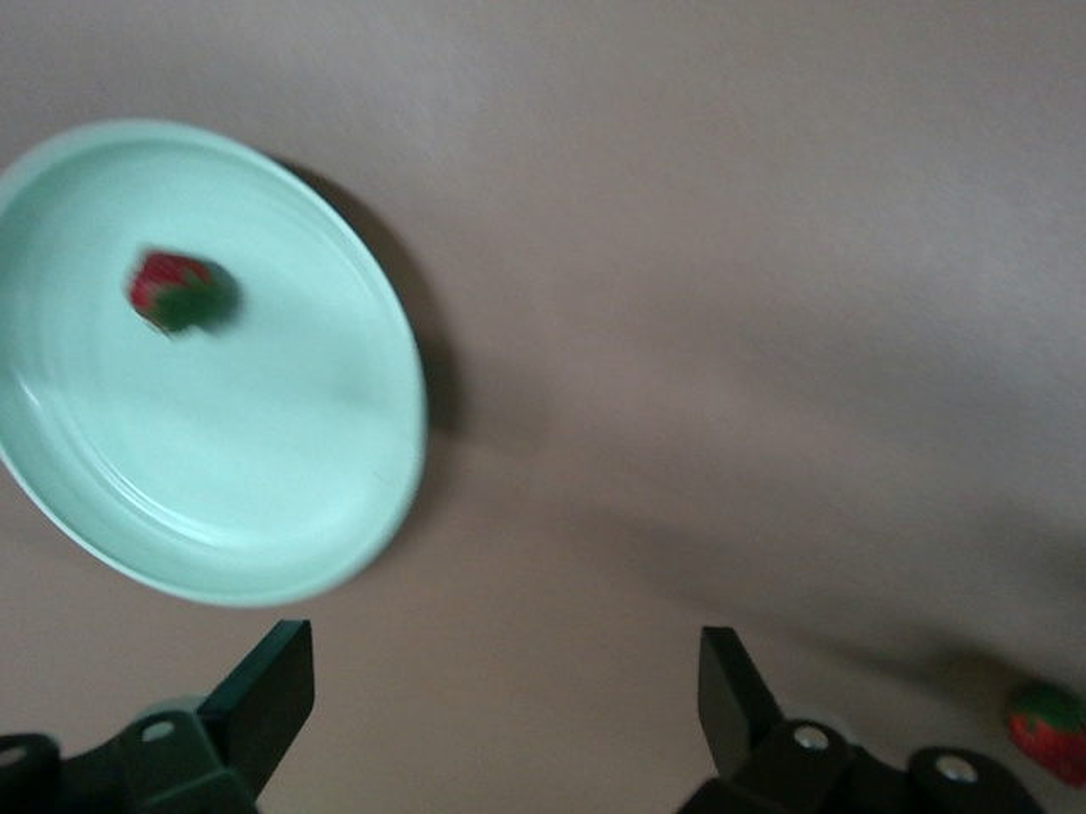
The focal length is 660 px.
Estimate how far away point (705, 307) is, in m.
0.255
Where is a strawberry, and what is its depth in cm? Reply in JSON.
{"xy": [1049, 730], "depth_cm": 27.3}
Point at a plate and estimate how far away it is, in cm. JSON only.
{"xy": [257, 490], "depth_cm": 29.7}
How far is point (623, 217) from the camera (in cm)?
24.8
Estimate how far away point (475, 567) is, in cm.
30.3
